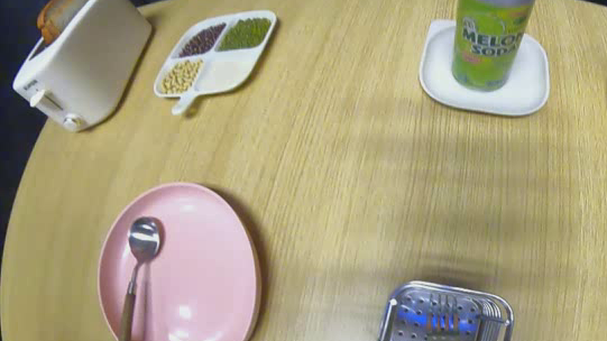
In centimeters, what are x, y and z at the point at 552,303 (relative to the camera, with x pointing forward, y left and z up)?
(22.6, -19.4, -12.2)

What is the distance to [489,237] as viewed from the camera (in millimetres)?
270

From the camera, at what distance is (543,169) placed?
0.280 metres

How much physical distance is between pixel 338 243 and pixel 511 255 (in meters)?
0.148

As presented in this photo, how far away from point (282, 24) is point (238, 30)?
0.061 metres

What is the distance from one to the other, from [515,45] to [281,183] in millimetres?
258

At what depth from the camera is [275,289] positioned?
31.1 centimetres

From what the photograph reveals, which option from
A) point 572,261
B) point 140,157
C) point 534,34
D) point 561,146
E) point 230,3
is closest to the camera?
point 572,261

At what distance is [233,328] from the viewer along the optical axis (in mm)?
294

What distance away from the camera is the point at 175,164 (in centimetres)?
41.3

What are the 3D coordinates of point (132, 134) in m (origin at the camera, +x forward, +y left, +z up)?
(0.465, 0.238, 0.061)

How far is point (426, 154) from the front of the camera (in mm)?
324

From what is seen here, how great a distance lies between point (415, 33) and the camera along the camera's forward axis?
403 millimetres

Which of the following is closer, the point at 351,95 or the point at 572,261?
the point at 572,261

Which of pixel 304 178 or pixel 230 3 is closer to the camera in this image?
pixel 304 178

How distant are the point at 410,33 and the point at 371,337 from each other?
0.381 metres

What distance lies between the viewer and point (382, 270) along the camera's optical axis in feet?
0.945
